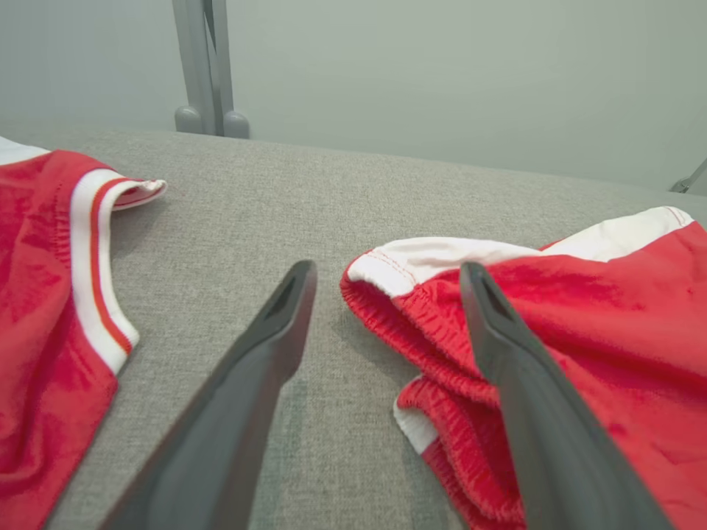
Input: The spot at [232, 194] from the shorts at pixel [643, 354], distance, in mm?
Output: 226
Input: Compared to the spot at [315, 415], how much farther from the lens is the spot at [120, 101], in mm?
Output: 391
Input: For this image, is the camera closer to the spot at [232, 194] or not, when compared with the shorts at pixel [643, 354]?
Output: No
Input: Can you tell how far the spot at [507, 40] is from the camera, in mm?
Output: 506
